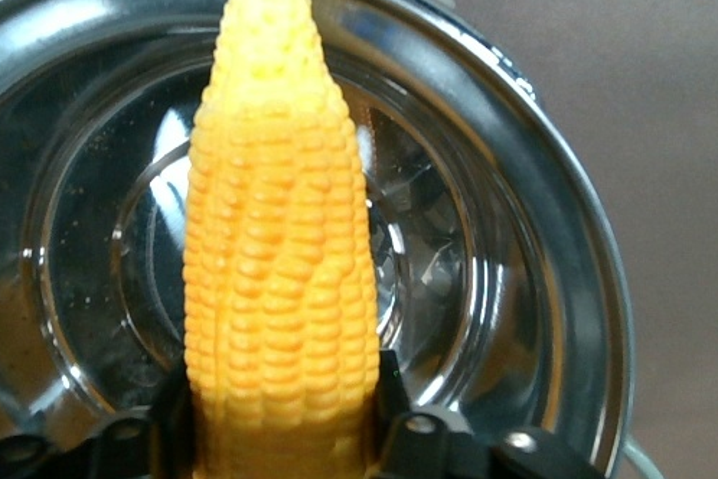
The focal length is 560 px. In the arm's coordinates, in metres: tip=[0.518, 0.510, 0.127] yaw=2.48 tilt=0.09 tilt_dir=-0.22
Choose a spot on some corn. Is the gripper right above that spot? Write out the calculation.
Corn: pixel (283, 344)
Spot straight below the gripper: (289, 375)
Offset right in the image: about 0.004 m
Offset up in the image: about 0.026 m
Image right, in the arm's axes = (cos(yaw), sin(yaw)) = (cos(2.48), sin(2.48)) = (-0.789, 0.614)
Image up, in the arm's axes = (-sin(yaw), cos(yaw)) = (-0.614, -0.789)
Move = offset right * image right + offset up * image up = 0.004 * (-0.789, 0.614) + 0.026 * (-0.614, -0.789) = (-0.019, -0.018) m
New position = tip + move = (0.518, 0.510) + (-0.019, -0.018) = (0.499, 0.492) m
Length of the move = sqrt((-0.019)^2 + (-0.018)^2) = 0.026 m
Lined up (within 0.02 m)? 0.026 >= 0.02, so no
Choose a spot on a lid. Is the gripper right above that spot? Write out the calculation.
Lid: pixel (26, 163)
Spot straight below the gripper: (289, 375)
Offset right in the image: about -0.095 m
Offset up in the image: about 0.058 m
Image right, in the arm's axes = (cos(yaw), sin(yaw)) = (cos(2.48), sin(2.48)) = (-0.789, 0.614)
Image up, in the arm's axes = (-sin(yaw), cos(yaw)) = (-0.614, -0.789)
Move = offset right * image right + offset up * image up = -0.095 * (-0.789, 0.614) + 0.058 * (-0.614, -0.789) = (0.039, -0.104) m
New position = tip + move = (0.518, 0.510) + (0.039, -0.104) = (0.557, 0.406) m
Length of the move = sqrt(0.039^2 + (-0.104)^2) = 0.111 m
Lined up (within 0.02 m)? 0.111 >= 0.02, so no
